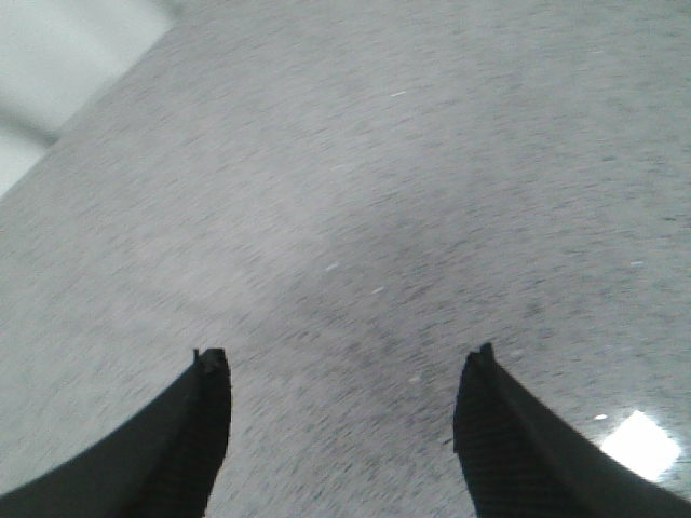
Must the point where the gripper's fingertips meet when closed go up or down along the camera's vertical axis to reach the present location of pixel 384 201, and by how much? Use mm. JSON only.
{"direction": "up", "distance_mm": 59}

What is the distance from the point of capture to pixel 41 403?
0.395 metres

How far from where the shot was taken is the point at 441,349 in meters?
0.338

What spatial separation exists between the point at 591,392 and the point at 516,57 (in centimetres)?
22.8

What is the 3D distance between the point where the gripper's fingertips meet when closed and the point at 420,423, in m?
0.233

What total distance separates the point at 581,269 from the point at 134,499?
1.044ft

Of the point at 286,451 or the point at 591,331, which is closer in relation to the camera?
the point at 591,331

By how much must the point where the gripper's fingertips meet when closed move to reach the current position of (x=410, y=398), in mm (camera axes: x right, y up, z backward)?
(41, -68, -218)

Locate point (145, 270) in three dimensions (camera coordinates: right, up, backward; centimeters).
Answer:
(-15.2, -2.5, -40.4)

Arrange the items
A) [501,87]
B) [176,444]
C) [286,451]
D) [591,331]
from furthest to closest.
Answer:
1. [501,87]
2. [286,451]
3. [591,331]
4. [176,444]

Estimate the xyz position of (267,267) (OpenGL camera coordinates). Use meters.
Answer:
(-0.057, -0.021, -0.382)

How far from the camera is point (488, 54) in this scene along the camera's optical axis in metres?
0.385

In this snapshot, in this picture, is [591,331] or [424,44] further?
[424,44]

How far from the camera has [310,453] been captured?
0.340 m

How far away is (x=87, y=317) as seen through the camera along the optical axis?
1.328 ft

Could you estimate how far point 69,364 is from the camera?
15.67 inches

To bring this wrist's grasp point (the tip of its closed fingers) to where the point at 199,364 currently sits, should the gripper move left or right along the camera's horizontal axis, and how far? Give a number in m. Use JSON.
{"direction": "left", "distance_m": 0.027}

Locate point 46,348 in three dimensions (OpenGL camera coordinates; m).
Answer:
(-0.226, -0.083, -0.406)

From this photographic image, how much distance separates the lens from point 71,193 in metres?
0.439

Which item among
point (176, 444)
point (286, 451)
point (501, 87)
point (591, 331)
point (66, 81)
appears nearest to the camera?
point (176, 444)

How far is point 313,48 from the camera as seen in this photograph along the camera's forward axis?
421 millimetres

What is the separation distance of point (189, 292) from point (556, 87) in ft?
0.972

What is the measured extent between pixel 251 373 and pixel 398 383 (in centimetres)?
10.1

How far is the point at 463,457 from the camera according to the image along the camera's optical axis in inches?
4.33

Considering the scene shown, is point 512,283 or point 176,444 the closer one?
point 176,444

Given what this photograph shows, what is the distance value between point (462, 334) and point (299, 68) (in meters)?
0.238

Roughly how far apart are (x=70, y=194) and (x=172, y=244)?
0.351 feet
